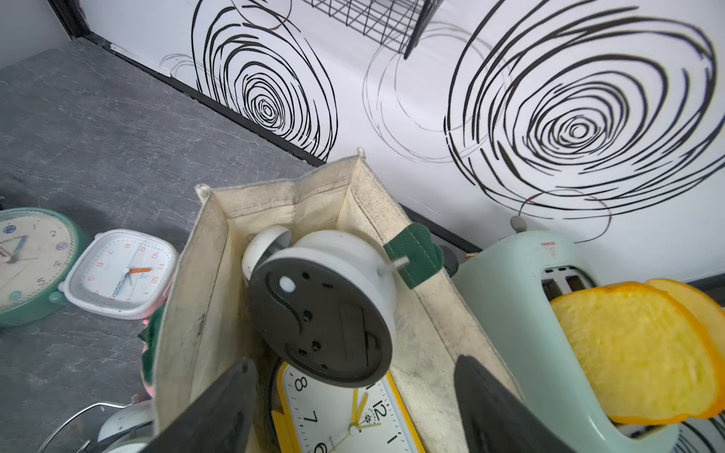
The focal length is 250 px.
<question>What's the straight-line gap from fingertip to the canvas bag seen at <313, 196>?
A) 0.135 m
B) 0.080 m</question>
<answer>A</answer>
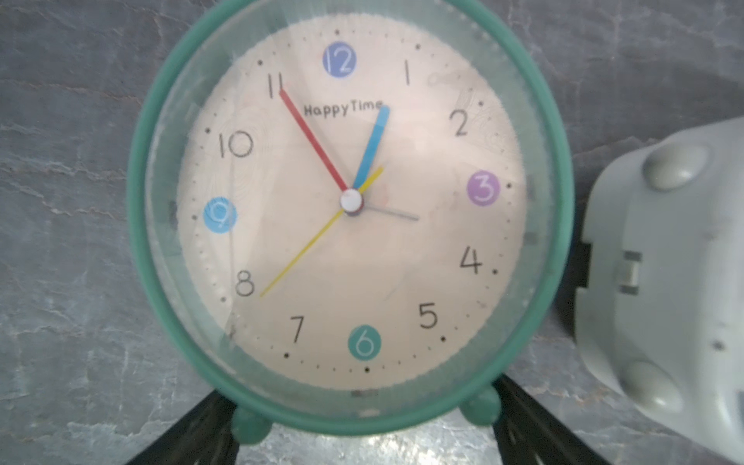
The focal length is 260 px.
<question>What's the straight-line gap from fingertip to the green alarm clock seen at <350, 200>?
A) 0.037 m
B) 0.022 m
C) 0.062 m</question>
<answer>C</answer>
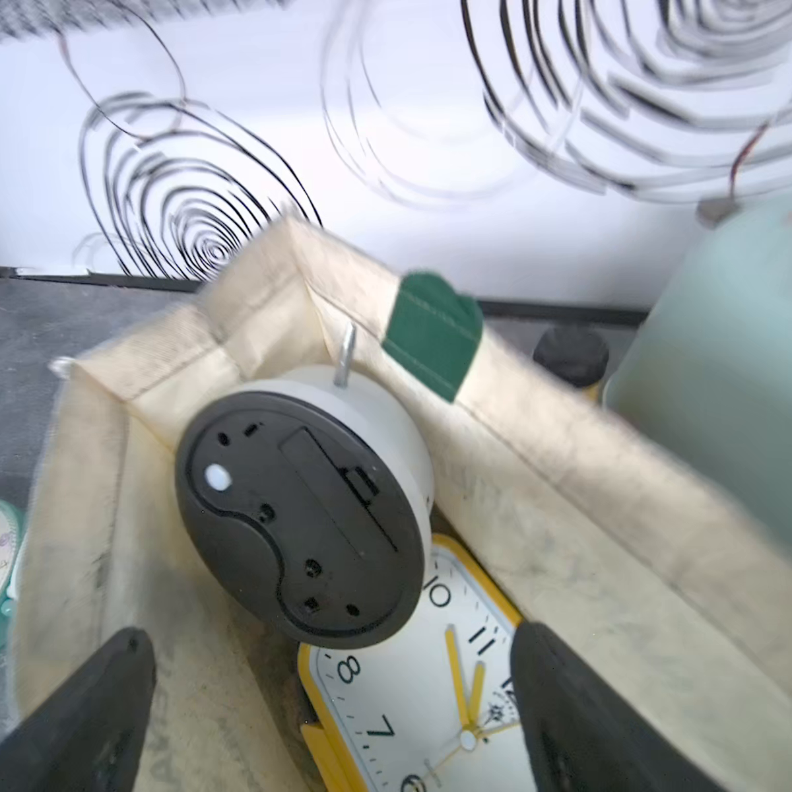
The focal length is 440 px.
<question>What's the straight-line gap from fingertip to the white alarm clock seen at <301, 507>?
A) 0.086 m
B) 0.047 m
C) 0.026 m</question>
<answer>A</answer>
